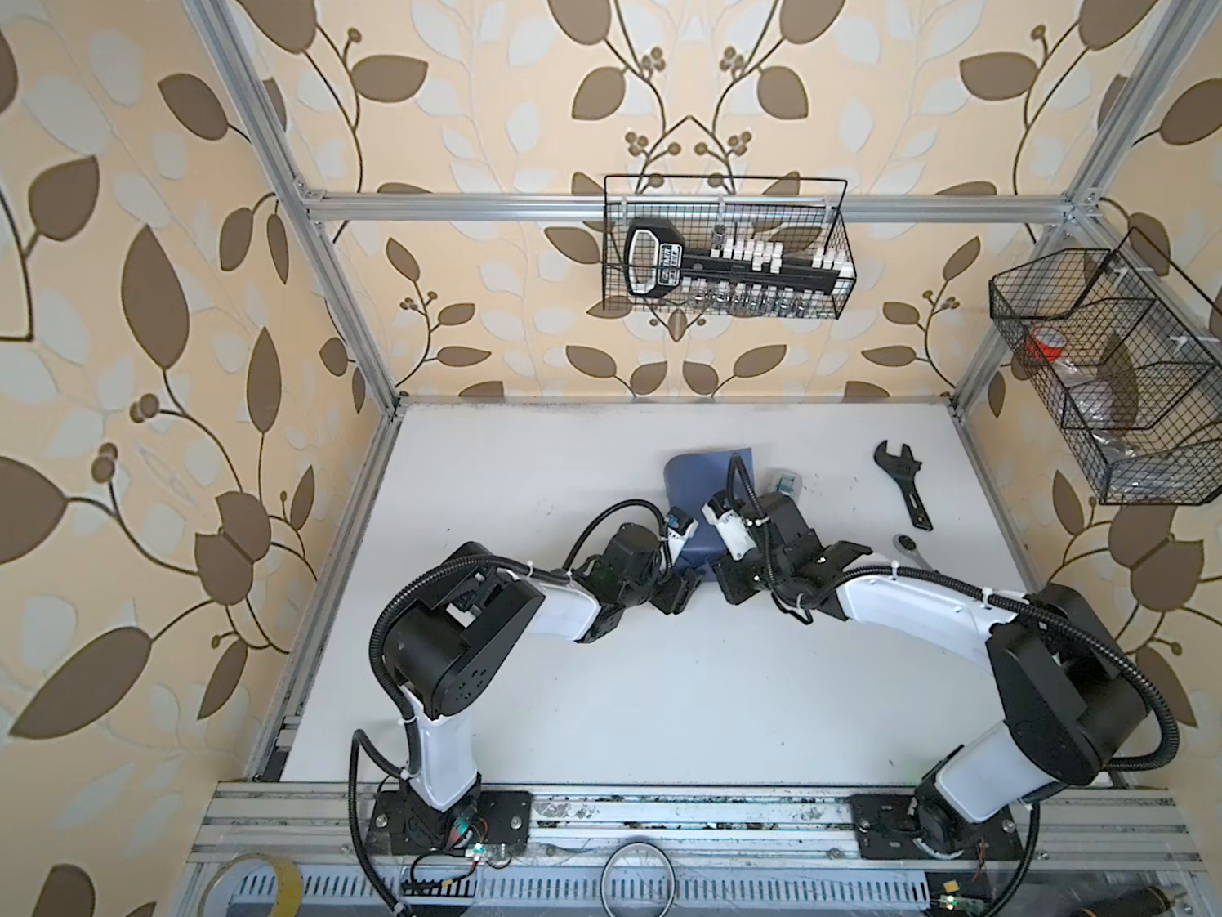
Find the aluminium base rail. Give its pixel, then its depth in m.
(253, 847), 0.733 m
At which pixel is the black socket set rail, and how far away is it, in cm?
(658, 260), 85.1 cm
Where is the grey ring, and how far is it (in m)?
(601, 878), 0.720 m
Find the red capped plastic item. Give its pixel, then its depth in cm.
(1045, 338), 89.5 cm
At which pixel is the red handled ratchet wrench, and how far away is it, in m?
(902, 541), 1.003 m
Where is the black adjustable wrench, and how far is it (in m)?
(903, 467), 1.107 m
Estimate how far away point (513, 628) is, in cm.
51.0
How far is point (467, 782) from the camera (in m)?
0.648
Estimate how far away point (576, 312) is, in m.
1.106
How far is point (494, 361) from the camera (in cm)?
119.0
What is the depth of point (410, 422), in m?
1.221
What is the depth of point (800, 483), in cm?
105.1
